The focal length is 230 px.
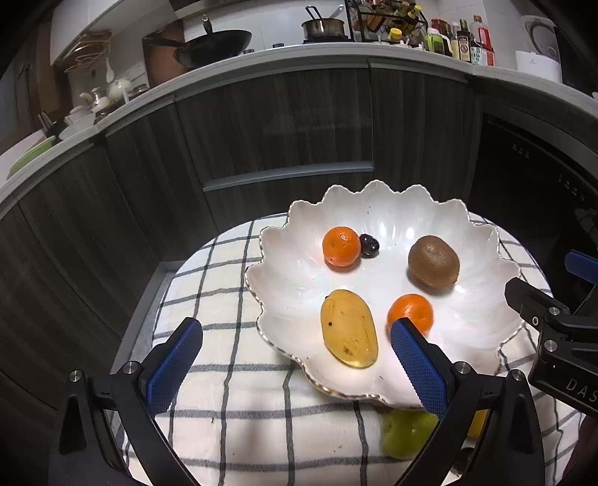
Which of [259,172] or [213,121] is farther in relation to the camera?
[259,172]

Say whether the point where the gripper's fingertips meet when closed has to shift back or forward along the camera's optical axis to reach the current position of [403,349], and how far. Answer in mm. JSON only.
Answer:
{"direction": "back", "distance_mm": 40}

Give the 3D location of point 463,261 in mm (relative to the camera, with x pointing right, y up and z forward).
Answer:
(212, -9, 236)

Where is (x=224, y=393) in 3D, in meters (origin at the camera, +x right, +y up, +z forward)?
(-0.070, -0.135, 0.186)

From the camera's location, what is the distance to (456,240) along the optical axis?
24.7cm

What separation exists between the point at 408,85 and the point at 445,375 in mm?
752

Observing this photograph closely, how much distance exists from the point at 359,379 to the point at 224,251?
27.2 centimetres

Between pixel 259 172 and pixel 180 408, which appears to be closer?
pixel 180 408

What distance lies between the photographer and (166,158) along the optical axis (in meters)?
0.662

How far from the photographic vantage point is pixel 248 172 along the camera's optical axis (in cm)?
71.9

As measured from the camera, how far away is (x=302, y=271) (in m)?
0.273

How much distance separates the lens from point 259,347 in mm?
224

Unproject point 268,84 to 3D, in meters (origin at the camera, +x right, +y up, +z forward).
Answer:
(-0.079, 0.484, 0.523)

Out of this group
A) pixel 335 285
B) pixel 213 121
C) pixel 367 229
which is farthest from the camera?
pixel 213 121

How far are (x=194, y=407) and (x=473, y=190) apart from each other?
3.215ft

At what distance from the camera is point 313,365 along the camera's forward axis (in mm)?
162

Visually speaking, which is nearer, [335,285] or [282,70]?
[335,285]

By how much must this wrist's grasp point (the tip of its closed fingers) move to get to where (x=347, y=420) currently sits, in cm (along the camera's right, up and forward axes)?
(4.5, -10.8, 2.6)

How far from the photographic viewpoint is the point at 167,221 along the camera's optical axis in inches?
33.10

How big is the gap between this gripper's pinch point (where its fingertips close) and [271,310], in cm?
7.5

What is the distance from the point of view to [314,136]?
0.636 metres

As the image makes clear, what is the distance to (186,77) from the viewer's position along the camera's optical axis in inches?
18.41

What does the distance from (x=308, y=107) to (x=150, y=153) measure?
566mm

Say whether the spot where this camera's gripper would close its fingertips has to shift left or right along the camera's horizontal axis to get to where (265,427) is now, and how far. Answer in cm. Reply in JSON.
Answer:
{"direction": "left", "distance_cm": 2.7}

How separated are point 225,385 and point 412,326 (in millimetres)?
185

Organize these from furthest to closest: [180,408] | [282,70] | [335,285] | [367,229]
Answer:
[282,70], [367,229], [335,285], [180,408]

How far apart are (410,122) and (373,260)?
1.878 ft
